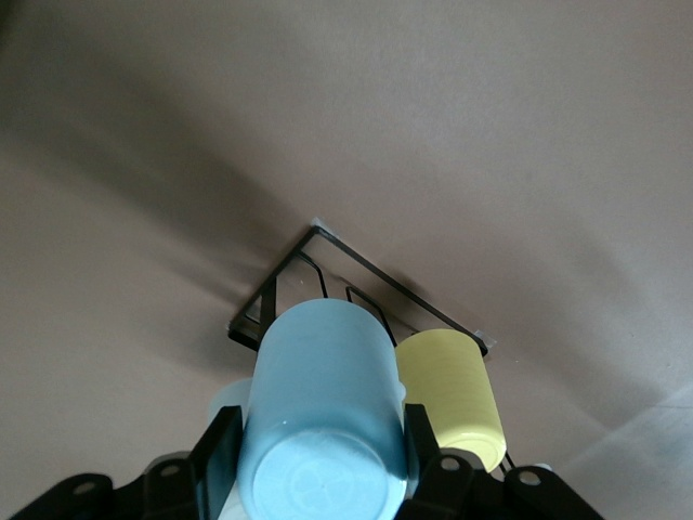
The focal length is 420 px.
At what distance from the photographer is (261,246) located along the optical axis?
35.0 cm

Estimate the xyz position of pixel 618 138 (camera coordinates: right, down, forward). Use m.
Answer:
(0.223, -0.105, 0.345)

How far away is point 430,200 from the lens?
13.80 inches

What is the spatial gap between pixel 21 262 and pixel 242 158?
19.5cm

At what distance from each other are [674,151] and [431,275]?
23.3 centimetres

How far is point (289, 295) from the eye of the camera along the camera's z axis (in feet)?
1.233

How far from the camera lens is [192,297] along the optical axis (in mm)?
365

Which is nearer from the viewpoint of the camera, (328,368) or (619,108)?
(328,368)

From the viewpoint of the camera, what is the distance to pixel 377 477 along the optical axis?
0.435 feet

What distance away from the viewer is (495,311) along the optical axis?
16.65 inches

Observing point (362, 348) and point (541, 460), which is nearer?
point (362, 348)

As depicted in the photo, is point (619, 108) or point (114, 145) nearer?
point (114, 145)

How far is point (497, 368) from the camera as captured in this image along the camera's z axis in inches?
18.31

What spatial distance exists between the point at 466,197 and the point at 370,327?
0.200 metres

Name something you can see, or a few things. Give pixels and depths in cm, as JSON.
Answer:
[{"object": "yellow cup", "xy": [449, 390], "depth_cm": 27.8}]

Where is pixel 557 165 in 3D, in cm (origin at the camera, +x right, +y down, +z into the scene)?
(17.4, -8.4, 35.0)

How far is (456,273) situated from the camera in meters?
0.393

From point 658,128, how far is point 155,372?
0.496 meters
